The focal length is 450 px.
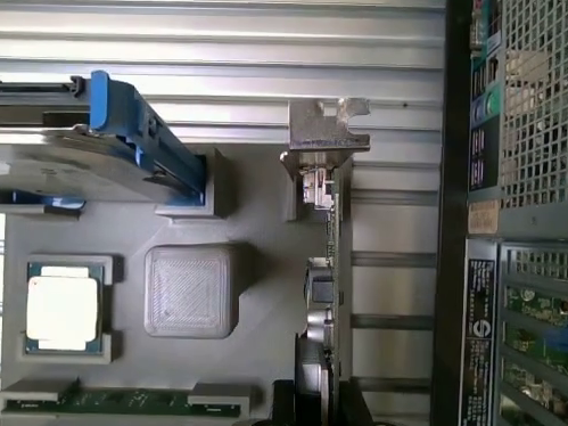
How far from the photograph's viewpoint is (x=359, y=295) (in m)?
0.283

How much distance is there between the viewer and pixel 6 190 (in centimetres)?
24.7

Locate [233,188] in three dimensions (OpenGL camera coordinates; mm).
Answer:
(-31, 15, -281)

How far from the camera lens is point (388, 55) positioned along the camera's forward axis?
0.292 metres

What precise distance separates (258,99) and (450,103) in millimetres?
118

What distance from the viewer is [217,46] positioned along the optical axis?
0.294 metres

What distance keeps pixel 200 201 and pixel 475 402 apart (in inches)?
7.74

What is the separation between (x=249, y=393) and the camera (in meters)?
0.257

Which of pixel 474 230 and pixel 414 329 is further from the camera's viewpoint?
pixel 414 329

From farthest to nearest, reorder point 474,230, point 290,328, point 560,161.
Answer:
1. point 290,328
2. point 474,230
3. point 560,161

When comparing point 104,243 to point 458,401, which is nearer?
point 458,401

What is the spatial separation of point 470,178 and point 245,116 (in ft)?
0.471

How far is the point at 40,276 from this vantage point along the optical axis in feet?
0.868

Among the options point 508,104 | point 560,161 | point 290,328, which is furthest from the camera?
point 290,328

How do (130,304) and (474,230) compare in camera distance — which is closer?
(474,230)

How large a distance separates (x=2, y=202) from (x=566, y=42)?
283 mm

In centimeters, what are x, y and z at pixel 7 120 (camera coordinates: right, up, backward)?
(-8.2, 2.7, -13.2)

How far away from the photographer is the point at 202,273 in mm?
138

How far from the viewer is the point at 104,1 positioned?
0.297 m

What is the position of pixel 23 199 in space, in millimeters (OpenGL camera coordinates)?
(-151, 8, -258)

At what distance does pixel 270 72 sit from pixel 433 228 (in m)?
0.145

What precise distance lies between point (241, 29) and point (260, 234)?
134 millimetres

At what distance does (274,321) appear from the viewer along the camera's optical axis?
27.6 cm
